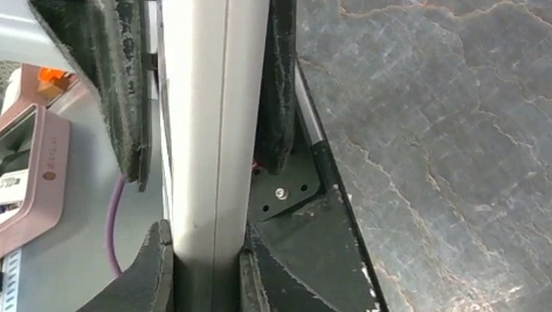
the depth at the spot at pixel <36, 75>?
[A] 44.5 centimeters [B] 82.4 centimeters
[B] 82.4 centimeters
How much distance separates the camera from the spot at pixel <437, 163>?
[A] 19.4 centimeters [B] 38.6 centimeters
[B] 38.6 centimeters
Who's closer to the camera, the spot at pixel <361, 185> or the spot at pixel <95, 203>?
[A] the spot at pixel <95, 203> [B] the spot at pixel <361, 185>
[B] the spot at pixel <361, 185>
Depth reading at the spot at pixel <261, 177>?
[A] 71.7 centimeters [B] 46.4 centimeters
[B] 46.4 centimeters
